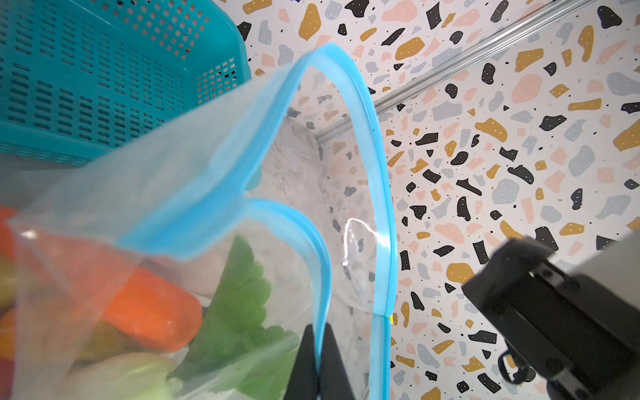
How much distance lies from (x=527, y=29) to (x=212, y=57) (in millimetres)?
683

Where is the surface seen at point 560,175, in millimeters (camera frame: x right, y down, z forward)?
(552, -76, 507)

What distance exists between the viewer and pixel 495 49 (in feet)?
1.797

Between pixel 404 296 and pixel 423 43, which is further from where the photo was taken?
pixel 404 296

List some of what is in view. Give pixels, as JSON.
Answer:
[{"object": "orange carrot", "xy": [153, 311]}, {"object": "yellow slider", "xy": [390, 319]}, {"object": "light blue zipper", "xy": [381, 193]}]

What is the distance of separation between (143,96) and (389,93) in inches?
23.57

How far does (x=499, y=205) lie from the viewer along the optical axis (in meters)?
0.558

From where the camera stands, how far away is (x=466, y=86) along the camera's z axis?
59.0 cm

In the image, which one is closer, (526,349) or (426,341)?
(526,349)

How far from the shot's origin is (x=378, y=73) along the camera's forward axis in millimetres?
576

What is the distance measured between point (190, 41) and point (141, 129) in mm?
155

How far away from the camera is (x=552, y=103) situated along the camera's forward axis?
51.1 centimetres

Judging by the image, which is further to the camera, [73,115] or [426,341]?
[426,341]

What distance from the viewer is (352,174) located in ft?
2.440

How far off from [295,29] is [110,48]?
0.291m

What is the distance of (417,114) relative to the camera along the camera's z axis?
0.649 meters

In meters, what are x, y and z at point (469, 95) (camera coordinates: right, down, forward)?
(0.401, -0.281, 0.587)

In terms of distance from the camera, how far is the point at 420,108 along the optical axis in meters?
0.645
